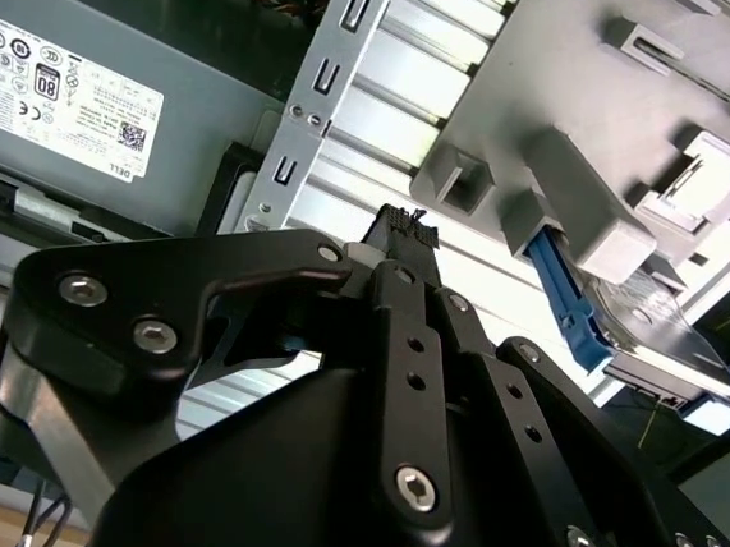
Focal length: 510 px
Work out how far the disk near column 655, row 334 is from the camera's viewpoint. Roughly is fine.
274 millimeters.
From this vantage point, how far off is the spot at pixel column 701, row 405? Roughly is fine.
262 millimeters.
Less than 410 millimeters from the camera: is that where the gray fixture near column 573, row 183 is? (Y/N)
Y.
